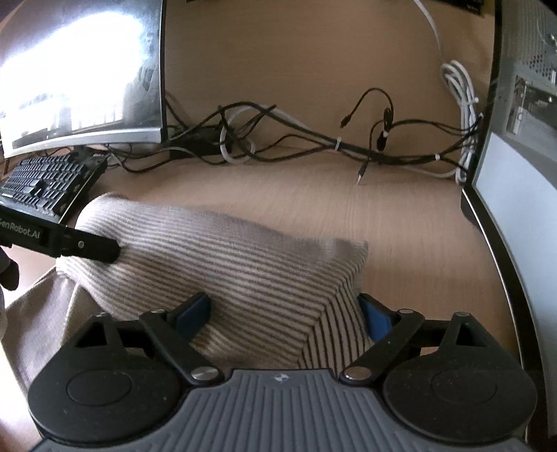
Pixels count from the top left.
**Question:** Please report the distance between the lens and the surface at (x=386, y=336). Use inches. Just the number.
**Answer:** 2.8

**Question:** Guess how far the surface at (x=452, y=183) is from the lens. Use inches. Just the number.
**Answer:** 14.0

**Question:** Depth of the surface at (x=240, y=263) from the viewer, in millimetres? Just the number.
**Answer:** 131

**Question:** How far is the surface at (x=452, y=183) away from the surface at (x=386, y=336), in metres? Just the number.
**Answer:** 0.395

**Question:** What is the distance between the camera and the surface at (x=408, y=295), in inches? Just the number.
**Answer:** 7.9

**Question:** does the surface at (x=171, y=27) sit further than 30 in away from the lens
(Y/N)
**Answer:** N

